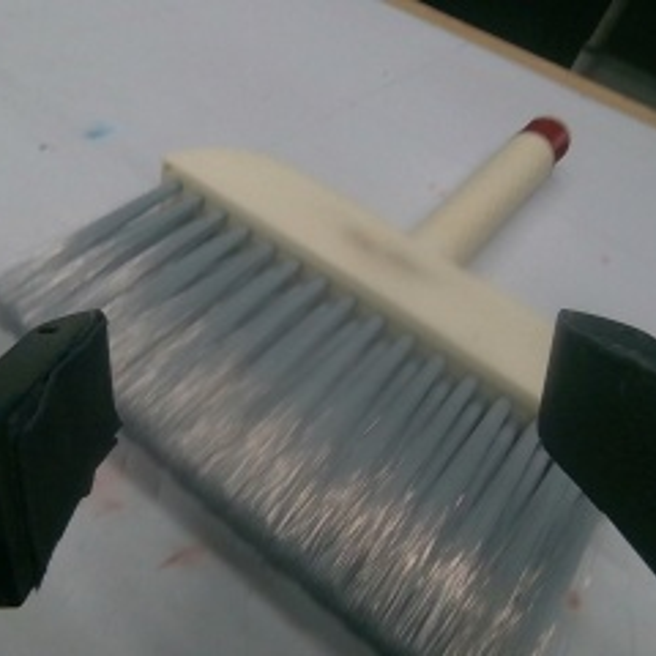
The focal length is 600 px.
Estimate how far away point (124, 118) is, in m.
0.239
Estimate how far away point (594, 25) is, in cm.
136.1
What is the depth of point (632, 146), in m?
0.322
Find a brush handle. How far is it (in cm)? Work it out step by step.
Position in the image: (501, 184)
Opposite edges: (475, 169), (516, 210)
Apparent span = √((516 − 475)² + (210 − 169)²) = 58 px
True span ≈ 2.2 cm
Distance = focal length × true span / apparent span = 600 × 2.2 / 58 = 22.8 cm
